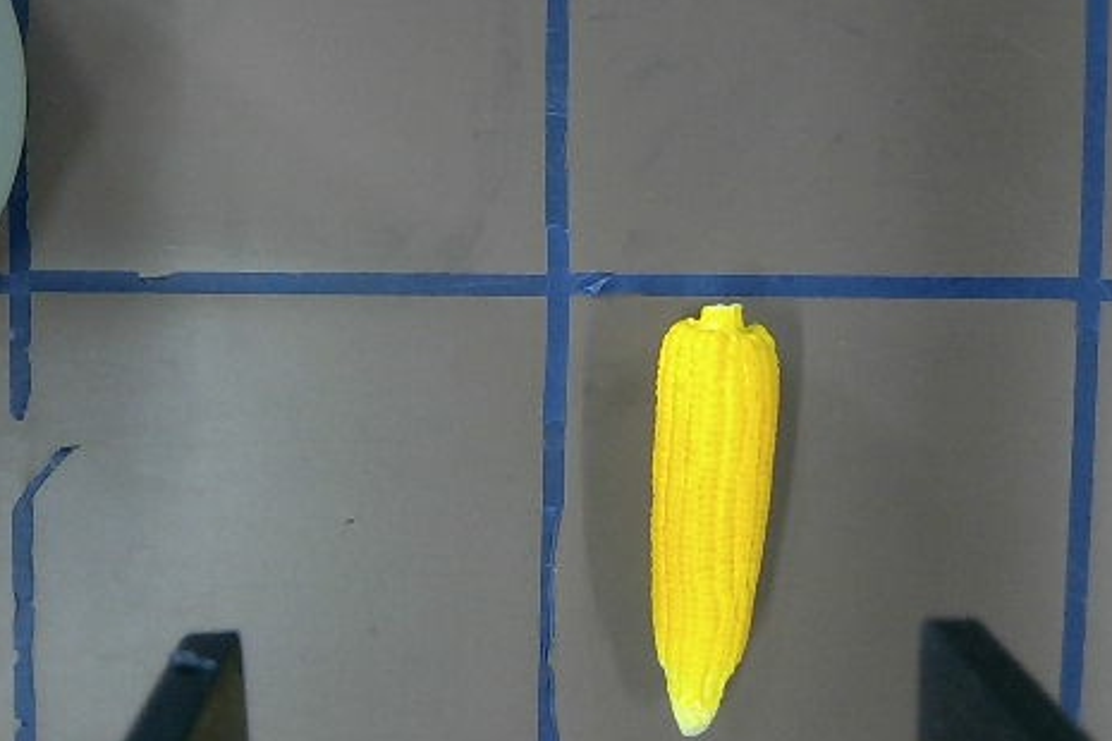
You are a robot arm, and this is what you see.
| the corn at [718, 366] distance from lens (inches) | 18.0 |
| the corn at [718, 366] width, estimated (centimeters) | 4.8 |
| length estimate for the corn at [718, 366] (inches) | 7.3 |
